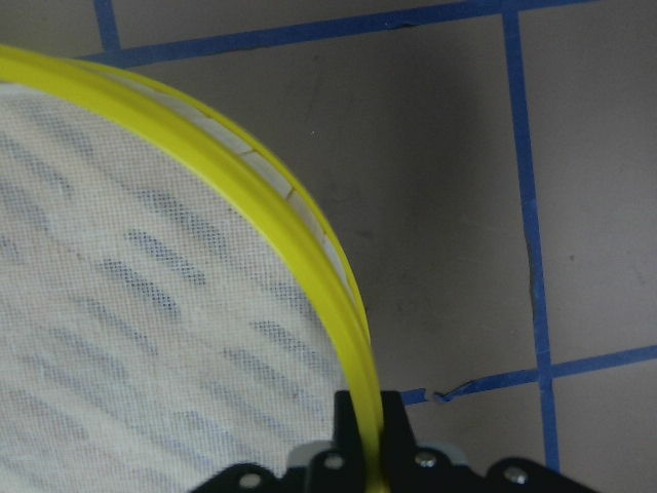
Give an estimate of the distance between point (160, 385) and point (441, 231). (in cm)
20.0
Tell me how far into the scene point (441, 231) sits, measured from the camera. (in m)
0.301
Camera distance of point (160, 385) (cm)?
15.4
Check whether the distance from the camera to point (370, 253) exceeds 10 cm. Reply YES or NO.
YES.
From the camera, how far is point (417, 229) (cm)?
30.0
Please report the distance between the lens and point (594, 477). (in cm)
33.5
